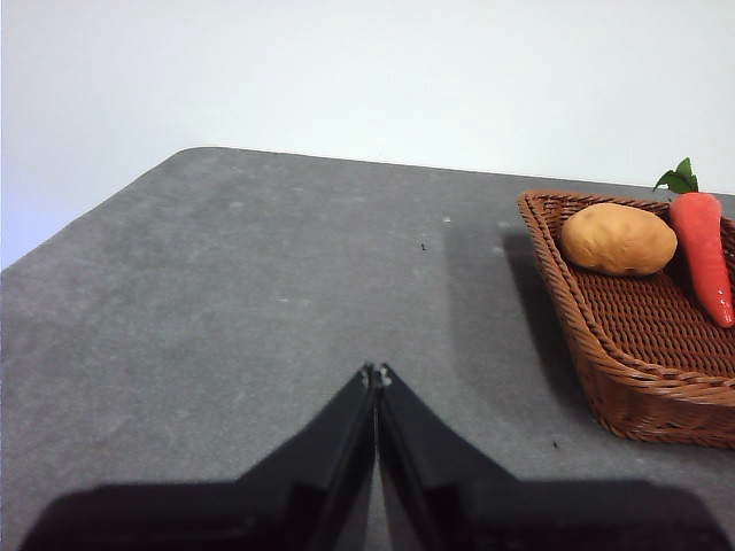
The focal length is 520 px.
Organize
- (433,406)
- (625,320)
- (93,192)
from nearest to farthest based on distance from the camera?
(433,406) → (625,320) → (93,192)

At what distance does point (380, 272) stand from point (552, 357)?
0.538 feet

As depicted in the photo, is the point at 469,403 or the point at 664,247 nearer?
the point at 469,403

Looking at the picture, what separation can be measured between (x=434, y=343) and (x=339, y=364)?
0.074m

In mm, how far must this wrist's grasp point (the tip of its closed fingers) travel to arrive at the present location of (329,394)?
196

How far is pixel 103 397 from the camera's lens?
0.997 ft

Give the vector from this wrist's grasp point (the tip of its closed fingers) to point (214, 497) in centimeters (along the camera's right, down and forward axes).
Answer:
(-1.7, -0.4, -7.8)

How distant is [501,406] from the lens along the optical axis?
324mm

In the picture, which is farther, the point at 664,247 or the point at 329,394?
the point at 664,247

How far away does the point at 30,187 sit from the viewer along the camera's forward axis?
787mm

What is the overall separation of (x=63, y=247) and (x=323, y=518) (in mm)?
475

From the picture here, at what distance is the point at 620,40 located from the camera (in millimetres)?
657

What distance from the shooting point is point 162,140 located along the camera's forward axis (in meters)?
0.750

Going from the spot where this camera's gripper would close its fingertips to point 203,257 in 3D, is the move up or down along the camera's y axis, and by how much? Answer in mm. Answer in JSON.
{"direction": "up", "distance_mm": 44}

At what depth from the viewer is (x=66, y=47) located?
69.1cm

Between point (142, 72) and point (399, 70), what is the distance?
0.344 m

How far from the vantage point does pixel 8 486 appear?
24.8 centimetres

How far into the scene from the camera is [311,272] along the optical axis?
0.454 metres

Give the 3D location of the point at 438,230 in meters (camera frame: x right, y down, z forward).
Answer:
(0.066, -0.050, 0.557)

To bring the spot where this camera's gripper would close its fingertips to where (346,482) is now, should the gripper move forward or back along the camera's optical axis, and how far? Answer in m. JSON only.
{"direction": "back", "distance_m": 0.045}

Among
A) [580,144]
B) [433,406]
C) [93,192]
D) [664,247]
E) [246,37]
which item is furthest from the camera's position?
[93,192]

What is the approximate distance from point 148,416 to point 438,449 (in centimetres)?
25.3

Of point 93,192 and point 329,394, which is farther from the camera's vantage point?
point 93,192

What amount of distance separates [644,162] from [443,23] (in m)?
0.341

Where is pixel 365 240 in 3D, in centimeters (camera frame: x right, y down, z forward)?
(-1.0, -3.6, 52.2)

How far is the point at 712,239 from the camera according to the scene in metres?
0.437

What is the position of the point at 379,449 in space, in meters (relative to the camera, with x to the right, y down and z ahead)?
(0.001, 0.038, 0.115)
